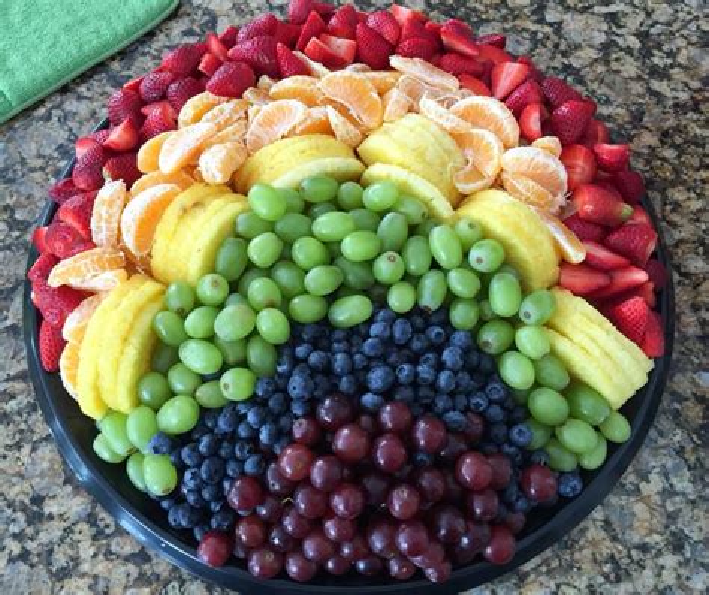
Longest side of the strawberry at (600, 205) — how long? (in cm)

3.8

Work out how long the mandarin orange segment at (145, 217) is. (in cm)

4.5

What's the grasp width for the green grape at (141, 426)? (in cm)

1.7

